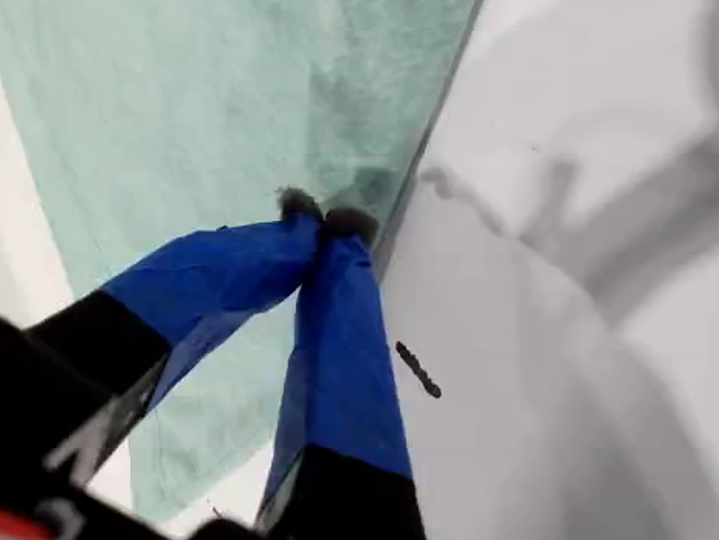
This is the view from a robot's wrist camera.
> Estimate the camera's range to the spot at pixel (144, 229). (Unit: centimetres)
That's 31.9 centimetres.
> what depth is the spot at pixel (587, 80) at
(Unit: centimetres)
Estimated at 20.8 centimetres.
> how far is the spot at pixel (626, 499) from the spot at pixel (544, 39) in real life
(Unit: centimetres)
Straight line: 12.7 centimetres.
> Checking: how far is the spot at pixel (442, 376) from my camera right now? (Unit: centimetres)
Depth: 24.0 centimetres.
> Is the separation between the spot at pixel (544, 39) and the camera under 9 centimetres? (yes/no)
No.
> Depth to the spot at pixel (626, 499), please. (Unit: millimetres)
Roughly 204 millimetres.
